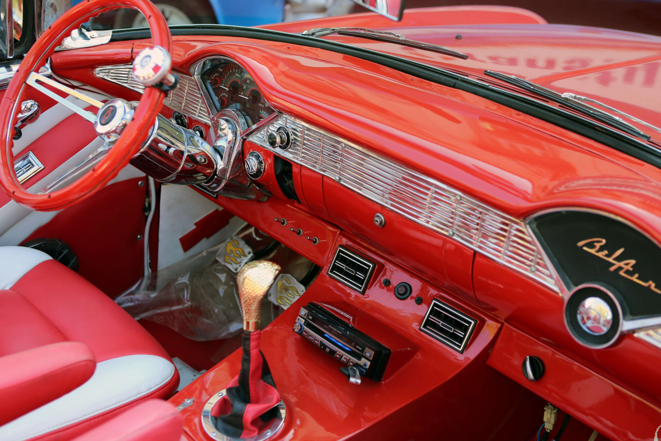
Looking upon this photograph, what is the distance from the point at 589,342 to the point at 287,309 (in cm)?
86

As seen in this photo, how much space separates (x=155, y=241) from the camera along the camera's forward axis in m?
2.22

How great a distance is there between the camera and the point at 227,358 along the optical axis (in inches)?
56.4

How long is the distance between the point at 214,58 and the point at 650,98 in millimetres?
1098

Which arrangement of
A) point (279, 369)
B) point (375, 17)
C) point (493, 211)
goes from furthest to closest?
point (375, 17)
point (279, 369)
point (493, 211)

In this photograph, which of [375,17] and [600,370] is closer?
[600,370]

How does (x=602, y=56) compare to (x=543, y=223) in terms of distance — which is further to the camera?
(x=602, y=56)

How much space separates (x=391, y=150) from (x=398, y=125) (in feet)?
0.18

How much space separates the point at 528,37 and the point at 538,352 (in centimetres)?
81

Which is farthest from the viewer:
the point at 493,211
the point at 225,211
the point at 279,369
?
the point at 225,211

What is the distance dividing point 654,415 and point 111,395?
1145 millimetres

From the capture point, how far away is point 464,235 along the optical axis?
3.81ft

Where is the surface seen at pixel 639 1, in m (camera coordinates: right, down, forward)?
(0.69, -0.49, 1.25)

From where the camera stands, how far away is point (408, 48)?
1.57m

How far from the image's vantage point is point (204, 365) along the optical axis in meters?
2.01

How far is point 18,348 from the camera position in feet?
4.42

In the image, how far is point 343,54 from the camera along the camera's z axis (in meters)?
1.54

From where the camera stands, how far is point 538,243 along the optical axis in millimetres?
1017

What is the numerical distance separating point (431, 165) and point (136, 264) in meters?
1.47

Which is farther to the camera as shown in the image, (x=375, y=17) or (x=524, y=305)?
(x=375, y=17)

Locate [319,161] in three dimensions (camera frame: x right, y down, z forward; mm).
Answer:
(-28, -146, 1399)

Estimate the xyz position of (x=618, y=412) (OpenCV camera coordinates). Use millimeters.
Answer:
(610, 407, 1178)

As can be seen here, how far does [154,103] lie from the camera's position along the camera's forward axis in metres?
1.19
